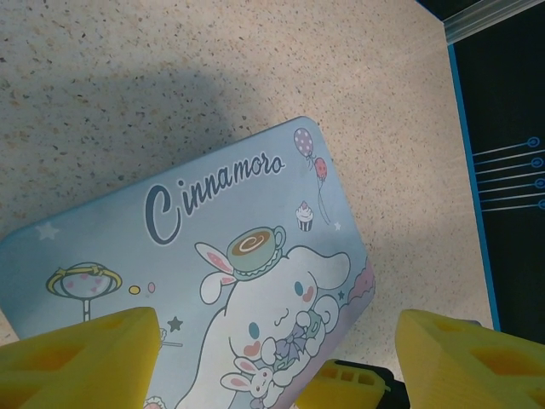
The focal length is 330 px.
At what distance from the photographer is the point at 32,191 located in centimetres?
16.7

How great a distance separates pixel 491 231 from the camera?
24.67 inches

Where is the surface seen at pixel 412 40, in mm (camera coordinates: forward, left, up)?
(508, -217, 253)

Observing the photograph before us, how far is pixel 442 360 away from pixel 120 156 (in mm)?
191

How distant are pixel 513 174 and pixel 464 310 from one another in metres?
0.28

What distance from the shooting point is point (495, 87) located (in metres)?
0.62

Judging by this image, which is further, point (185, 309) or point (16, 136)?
point (16, 136)

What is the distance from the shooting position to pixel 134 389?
0.08 metres

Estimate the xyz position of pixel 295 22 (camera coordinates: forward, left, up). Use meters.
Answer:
(0.326, -0.023, 0.180)

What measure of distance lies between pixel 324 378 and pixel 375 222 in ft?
0.66

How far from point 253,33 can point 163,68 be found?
0.10m

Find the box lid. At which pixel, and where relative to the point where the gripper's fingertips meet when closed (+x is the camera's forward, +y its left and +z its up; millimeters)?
(196, 247), offset (46, 33, 16)

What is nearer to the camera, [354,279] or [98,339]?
[98,339]

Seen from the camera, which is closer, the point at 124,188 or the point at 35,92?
the point at 124,188

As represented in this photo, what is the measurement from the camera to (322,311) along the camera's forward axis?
0.18m

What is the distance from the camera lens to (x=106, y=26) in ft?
0.66

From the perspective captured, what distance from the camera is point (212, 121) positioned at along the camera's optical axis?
245 mm

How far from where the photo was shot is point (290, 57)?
31.3 centimetres
